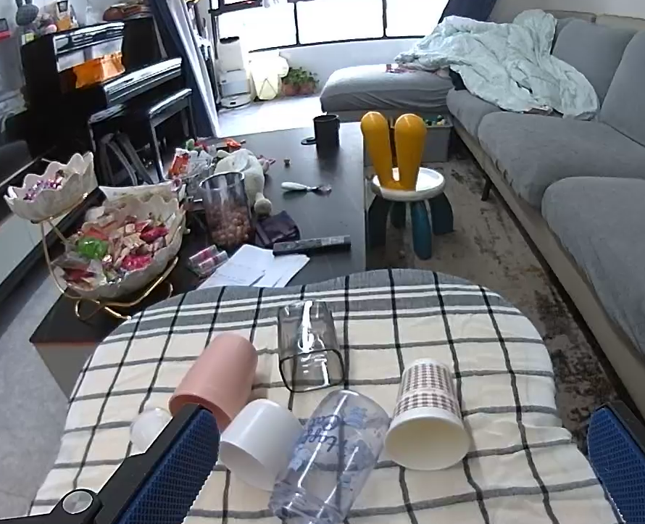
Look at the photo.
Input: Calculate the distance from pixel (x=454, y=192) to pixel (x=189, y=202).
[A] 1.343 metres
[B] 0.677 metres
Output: [A] 1.343 metres
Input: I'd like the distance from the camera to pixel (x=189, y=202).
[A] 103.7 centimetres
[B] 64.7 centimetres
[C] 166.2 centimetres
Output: [A] 103.7 centimetres
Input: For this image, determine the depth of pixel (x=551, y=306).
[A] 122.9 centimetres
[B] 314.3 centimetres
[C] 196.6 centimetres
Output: [A] 122.9 centimetres
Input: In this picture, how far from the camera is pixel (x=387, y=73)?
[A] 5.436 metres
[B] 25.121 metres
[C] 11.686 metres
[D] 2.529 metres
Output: [D] 2.529 metres
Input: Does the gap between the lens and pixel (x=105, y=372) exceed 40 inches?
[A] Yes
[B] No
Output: [B] No
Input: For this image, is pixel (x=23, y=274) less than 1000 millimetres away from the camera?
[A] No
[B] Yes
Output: [A] No
